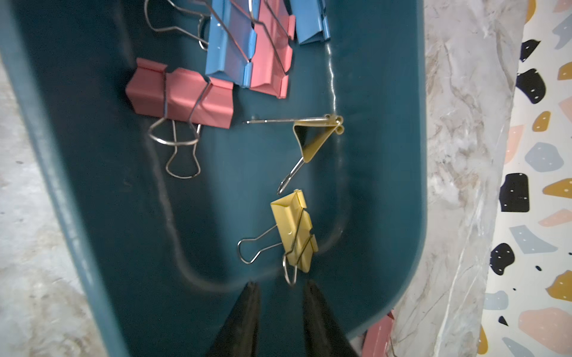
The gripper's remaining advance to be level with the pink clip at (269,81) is 3 inches.
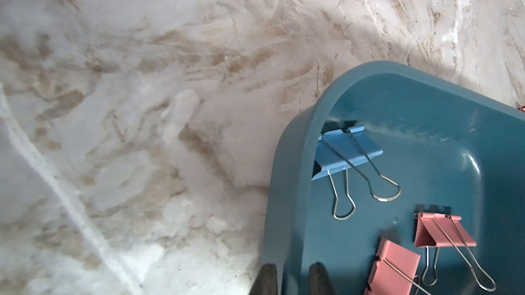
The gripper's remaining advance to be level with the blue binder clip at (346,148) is 3 inches.
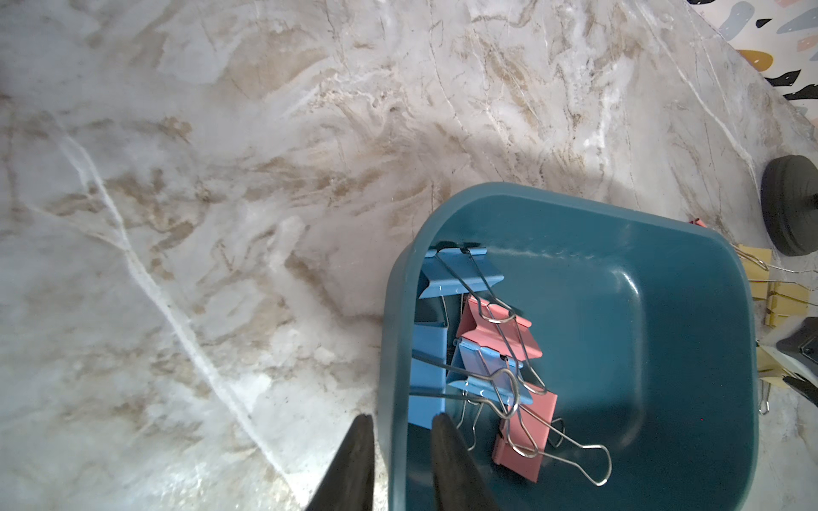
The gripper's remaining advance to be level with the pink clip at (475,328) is 3 inches.
